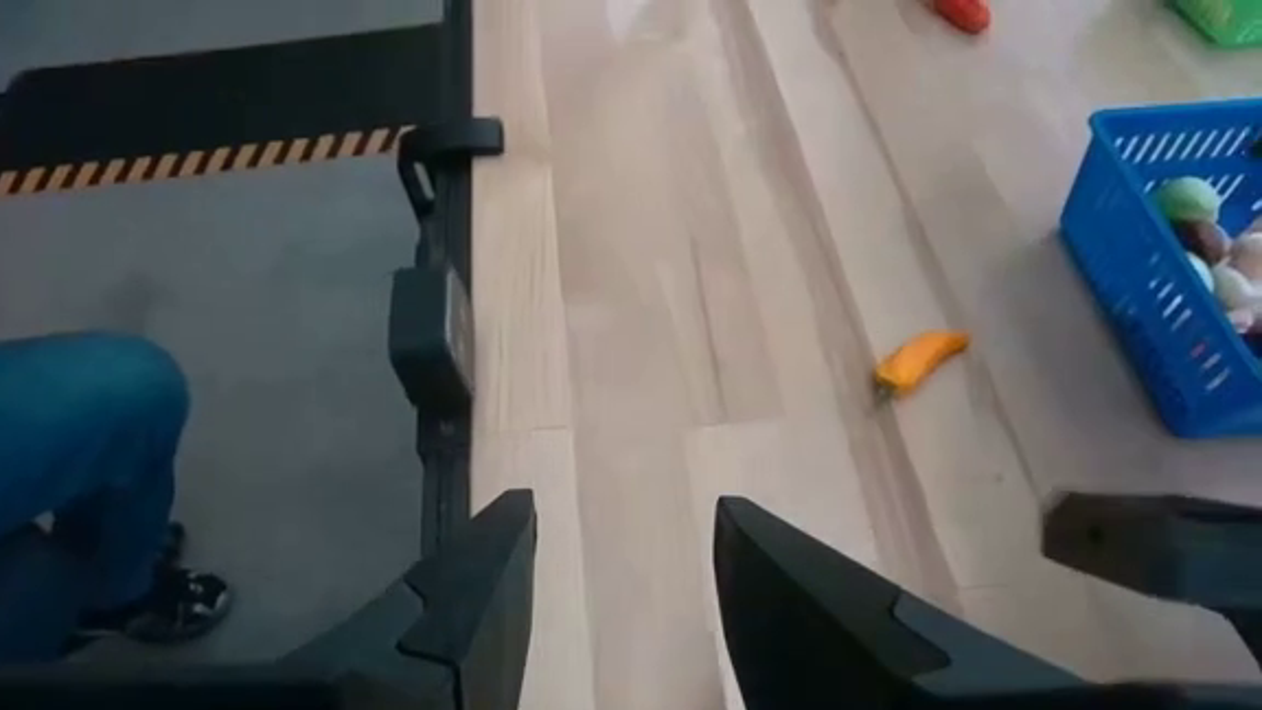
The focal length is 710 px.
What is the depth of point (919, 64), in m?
0.427
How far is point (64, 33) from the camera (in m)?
1.948
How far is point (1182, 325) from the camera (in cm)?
27.8
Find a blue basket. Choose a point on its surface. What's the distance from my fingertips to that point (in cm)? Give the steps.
Where the fingertips would meet: pixel (633, 522), depth ≈ 10.9 cm
Blue basket: pixel (1157, 143), depth ≈ 32.6 cm
Ahead = object depth - fingertip depth = 32.6 - 10.9 = 21.7 cm
Right of the fingertips ≈ 26.4 cm
Down from the fingertips ≈ -13.7 cm
Straight-line distance = √(ahead² + right² + down²) = √(21.7² + 26.4² + (-13.7)²) = 36.8 cm
